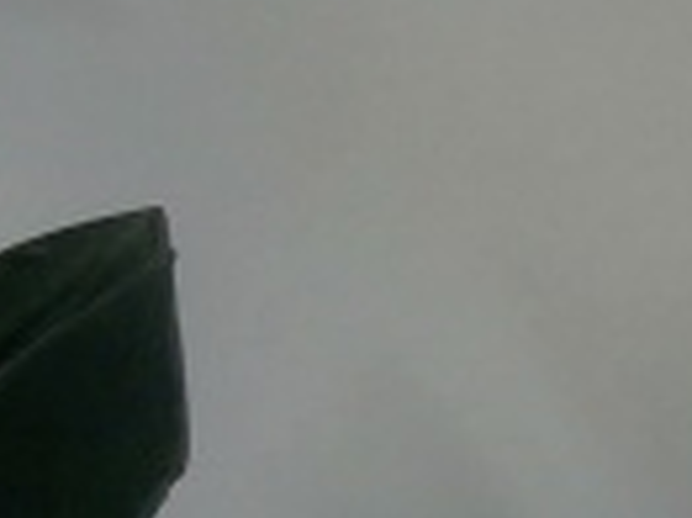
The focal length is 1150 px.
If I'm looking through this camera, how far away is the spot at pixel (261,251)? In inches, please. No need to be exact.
around 9 inches
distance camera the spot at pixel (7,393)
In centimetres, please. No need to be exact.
around 8 centimetres
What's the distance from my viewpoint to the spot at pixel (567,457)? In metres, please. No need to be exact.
around 0.18 metres
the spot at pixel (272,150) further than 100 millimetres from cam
yep
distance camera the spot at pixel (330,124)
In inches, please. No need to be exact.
around 10 inches
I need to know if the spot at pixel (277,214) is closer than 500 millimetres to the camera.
yep
